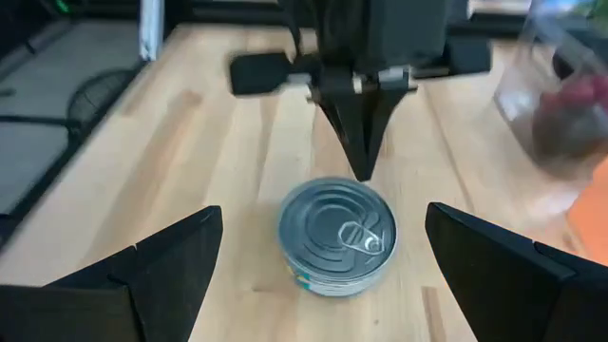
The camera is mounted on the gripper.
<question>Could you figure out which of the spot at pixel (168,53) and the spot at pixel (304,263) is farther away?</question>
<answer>The spot at pixel (168,53).</answer>
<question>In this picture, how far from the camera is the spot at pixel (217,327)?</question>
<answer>Approximately 20.2 centimetres.</answer>
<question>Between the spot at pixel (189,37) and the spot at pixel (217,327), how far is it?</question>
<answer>Approximately 43.5 centimetres.</answer>
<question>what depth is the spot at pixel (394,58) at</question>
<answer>Approximately 16.1 centimetres.</answer>
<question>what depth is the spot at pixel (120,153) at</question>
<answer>Approximately 30.7 centimetres.</answer>
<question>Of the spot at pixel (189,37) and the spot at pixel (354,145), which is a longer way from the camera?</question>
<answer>The spot at pixel (189,37).</answer>
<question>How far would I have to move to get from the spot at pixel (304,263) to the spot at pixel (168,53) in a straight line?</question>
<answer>Approximately 38.9 centimetres.</answer>
